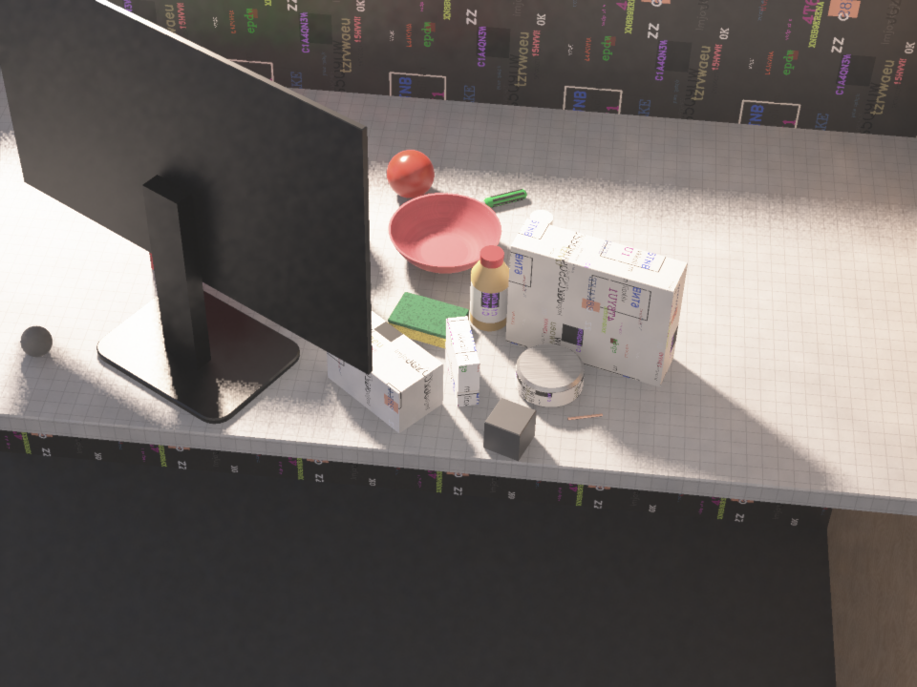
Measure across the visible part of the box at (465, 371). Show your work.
True size ≈ 11.0 cm
Opposite edges: (451, 317), (473, 403)
Apparent size = √((473 − 451)² + (403 − 317)²) = 89 px
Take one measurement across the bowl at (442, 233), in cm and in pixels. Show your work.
True size ≈ 15.0 cm
Opposite edges: (389, 233), (501, 233)
Apparent size = 501 − 389 = 112 px
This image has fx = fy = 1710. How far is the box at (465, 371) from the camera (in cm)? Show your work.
Distance from the camera = focal length × true size / apparent size = 1710 × 11.0 / 89 = 211.3 cm
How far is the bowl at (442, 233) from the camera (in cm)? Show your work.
Distance from the camera = focal length × true size / apparent size = 1710 × 15.0 / 112 = 229.0 cm
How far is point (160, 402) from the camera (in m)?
2.114
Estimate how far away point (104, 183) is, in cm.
207.5
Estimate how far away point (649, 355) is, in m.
2.119
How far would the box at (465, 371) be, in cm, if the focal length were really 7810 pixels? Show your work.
Distance from the camera = focal length × true size / apparent size = 7810 × 11.0 / 89 = 965.3 cm
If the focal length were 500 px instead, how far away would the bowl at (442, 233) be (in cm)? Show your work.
Distance from the camera = focal length × true size / apparent size = 500 × 15.0 / 112 = 67.0 cm
